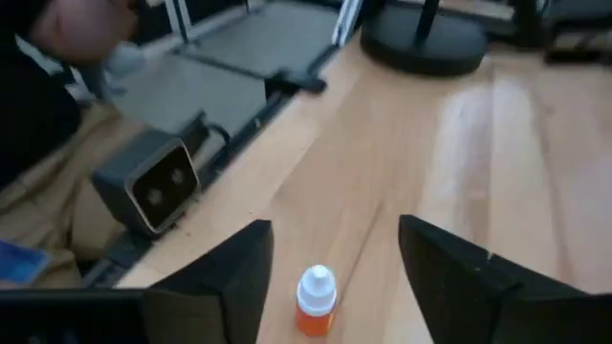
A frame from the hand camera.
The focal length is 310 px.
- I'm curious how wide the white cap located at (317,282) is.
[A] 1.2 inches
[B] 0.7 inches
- B
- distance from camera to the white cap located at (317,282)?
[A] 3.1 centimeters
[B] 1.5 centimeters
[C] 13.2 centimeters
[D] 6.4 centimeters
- C
